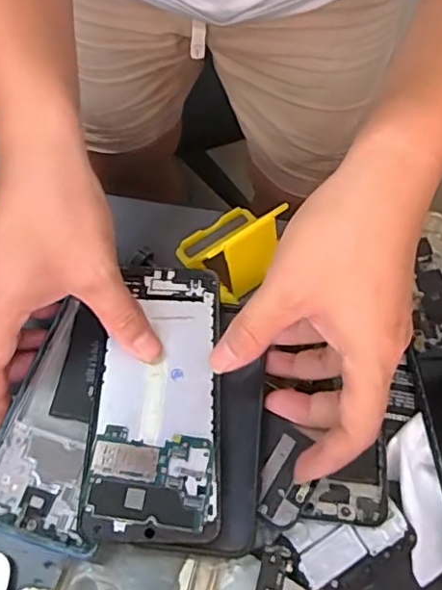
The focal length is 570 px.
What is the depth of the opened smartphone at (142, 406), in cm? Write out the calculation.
Edges: (156, 268), (152, 544)
Real size across the view ≈ 16.3 cm
Size in pixels = sqrt((156 - 152)^2 + (544 - 268)^2) = 276 px
Distance = focal length * real size / size in pixels = 570 * 16.3 / 276 = 33.7 cm
